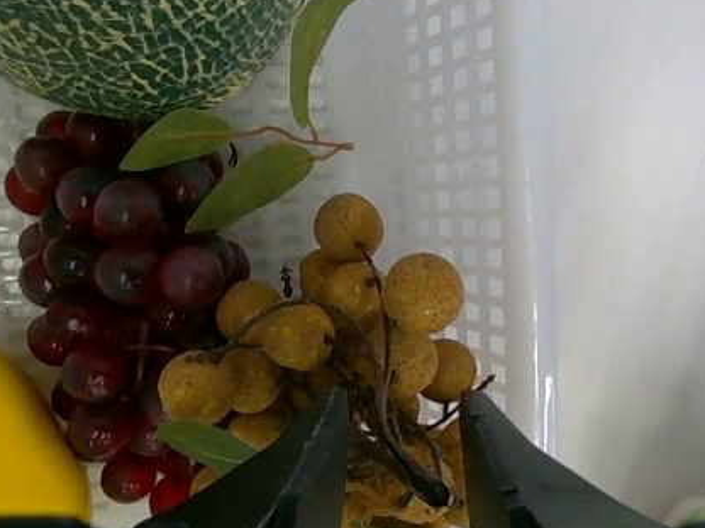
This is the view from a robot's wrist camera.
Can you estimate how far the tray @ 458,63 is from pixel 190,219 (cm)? Approx. 10.6 cm.
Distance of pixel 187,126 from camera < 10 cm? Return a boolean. False
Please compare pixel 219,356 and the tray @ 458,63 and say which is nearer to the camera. Pixel 219,356.
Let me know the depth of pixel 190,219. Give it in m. Approx. 0.232 m.
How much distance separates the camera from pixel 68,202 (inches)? Approx. 8.8 in.
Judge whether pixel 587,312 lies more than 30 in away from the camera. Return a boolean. False
